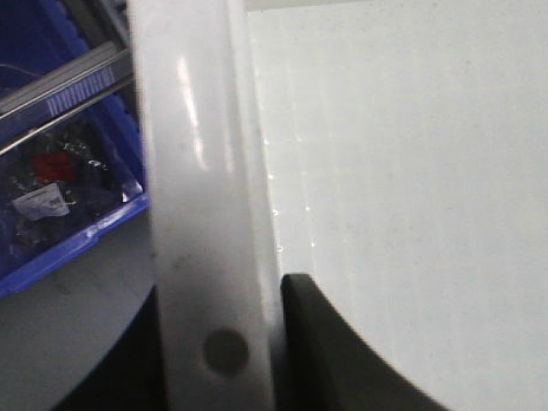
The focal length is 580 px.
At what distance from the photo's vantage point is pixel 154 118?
0.265ft

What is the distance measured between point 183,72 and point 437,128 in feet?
0.843

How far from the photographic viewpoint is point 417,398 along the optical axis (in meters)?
0.079

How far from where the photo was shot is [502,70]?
0.326 m

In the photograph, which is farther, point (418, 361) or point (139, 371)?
point (418, 361)

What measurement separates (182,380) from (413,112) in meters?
0.259

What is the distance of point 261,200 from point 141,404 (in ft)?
0.104

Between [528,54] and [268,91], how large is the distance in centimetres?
14.6

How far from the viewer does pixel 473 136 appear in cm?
32.0

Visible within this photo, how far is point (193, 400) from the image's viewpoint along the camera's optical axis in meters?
0.101

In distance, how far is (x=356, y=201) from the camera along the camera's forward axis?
0.306 m

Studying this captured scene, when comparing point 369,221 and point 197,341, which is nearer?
point 197,341

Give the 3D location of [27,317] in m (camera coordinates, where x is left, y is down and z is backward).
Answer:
(0.418, 0.190, -0.971)

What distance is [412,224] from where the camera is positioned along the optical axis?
1.018ft

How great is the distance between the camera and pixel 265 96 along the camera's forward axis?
0.989 feet

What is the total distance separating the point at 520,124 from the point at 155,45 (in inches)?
11.30

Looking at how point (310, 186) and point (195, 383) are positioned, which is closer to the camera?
point (195, 383)

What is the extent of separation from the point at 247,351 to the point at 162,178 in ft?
0.087

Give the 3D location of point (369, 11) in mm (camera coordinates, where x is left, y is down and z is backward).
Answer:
(-51, -104, -310)

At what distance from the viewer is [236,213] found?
0.266ft

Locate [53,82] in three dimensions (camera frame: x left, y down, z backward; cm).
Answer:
(16.5, -9.3, -42.1)
